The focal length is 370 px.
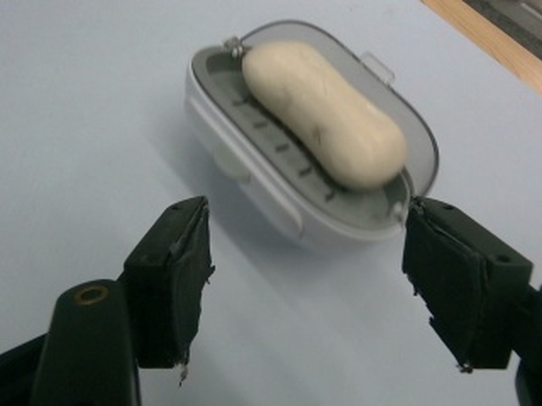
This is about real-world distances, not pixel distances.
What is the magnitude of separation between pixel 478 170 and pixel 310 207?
0.483ft

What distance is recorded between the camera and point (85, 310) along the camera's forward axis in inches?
2.50

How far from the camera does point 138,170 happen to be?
0.213 metres

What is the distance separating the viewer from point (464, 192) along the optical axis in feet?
0.748

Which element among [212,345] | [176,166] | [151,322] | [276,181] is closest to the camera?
[151,322]

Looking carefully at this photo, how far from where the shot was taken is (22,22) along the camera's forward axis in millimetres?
249

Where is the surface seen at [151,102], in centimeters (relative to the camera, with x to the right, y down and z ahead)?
(-7.5, -6.4, 23.3)

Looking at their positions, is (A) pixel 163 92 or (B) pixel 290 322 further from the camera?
(A) pixel 163 92

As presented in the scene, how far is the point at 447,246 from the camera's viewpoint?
8.2 cm

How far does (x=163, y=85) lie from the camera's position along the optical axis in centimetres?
23.9

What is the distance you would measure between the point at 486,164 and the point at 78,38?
0.284 meters

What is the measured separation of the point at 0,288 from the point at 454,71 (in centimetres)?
31.7

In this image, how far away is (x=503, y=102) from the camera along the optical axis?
0.263m

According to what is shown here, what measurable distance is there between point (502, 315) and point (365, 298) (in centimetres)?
12.3

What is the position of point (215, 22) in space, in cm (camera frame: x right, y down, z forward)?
(-3.9, -13.0, 26.4)

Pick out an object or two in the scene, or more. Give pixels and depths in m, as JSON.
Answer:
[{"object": "soap dish", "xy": [275, 181], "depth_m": 0.156}]

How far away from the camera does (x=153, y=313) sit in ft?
0.237
